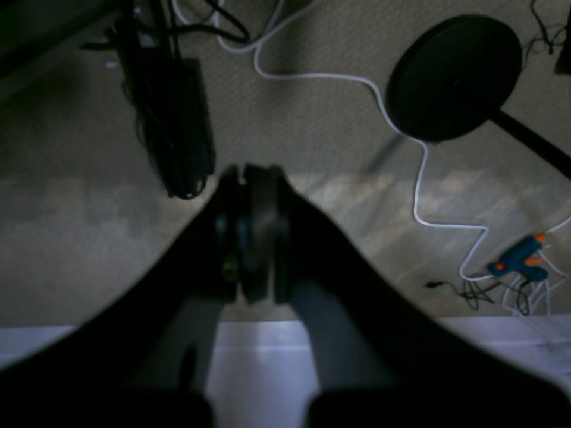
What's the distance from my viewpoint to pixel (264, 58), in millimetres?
About 303 millimetres.
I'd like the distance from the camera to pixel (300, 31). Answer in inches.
Looks like 11.5 inches.
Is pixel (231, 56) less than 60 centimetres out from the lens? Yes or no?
Yes.
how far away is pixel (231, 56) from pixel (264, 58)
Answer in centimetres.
I get 3.1 centimetres.
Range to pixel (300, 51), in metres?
About 0.303 metres from the camera.
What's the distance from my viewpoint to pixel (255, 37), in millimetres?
291 millimetres from the camera.
